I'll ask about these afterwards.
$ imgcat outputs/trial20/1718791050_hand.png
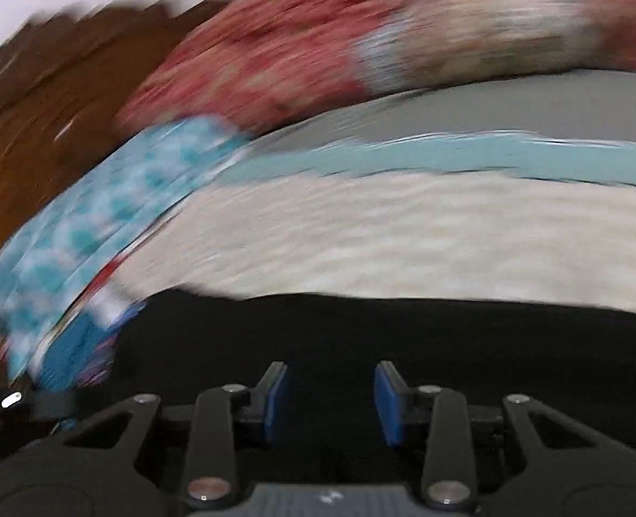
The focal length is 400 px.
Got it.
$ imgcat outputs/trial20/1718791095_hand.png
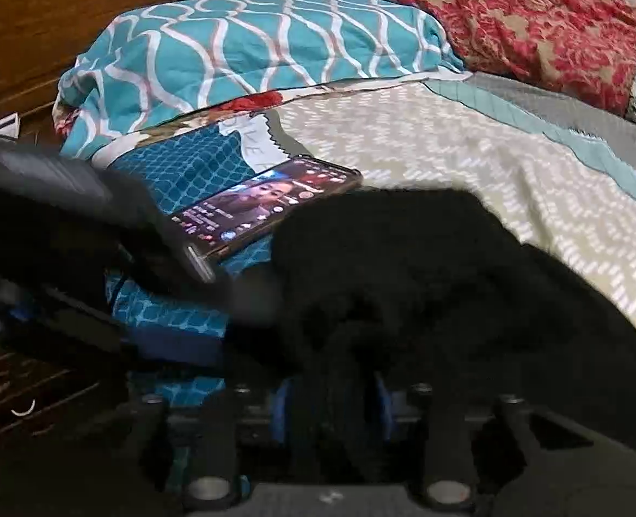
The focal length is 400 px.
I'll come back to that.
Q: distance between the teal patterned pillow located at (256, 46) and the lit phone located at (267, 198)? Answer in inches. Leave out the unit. 12.2
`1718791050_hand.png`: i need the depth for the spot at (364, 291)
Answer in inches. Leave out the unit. 12.7
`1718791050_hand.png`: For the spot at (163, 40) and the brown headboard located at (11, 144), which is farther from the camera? spot at (163, 40)
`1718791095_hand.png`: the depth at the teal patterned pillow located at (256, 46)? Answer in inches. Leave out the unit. 19.4
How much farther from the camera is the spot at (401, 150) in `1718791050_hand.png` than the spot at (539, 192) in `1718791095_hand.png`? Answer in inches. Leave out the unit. 8.1
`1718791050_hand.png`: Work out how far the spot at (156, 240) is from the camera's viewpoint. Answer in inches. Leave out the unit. 25.7
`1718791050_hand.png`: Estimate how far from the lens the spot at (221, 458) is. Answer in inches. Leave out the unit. 2.5
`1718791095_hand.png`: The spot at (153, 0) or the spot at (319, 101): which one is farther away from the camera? spot at (153, 0)
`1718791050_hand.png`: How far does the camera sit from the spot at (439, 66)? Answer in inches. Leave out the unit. 21.9
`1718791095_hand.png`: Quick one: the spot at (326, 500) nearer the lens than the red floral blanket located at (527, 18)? Yep.
